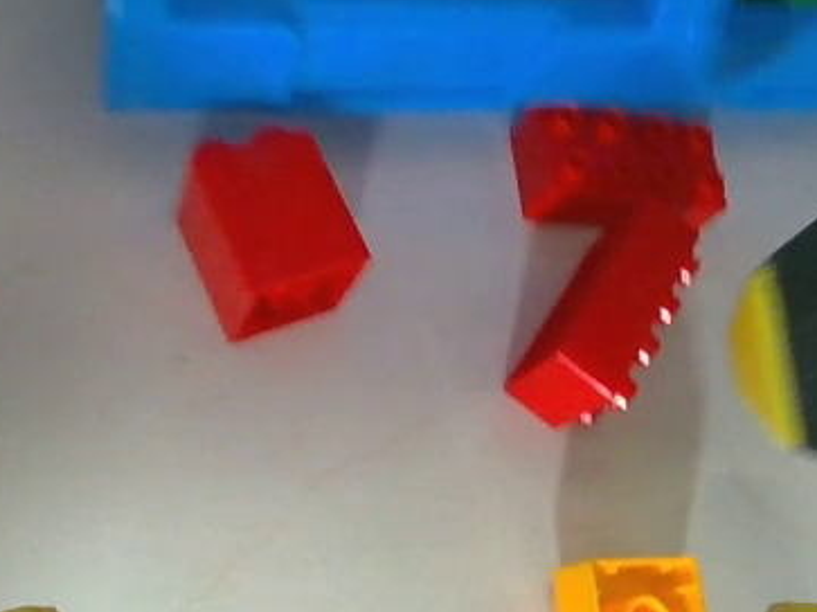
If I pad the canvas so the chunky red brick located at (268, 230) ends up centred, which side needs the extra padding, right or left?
left
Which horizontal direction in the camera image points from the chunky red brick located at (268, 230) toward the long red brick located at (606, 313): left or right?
right
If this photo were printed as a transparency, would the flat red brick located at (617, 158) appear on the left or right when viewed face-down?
left
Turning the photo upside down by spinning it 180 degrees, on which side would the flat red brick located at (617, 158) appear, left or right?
left
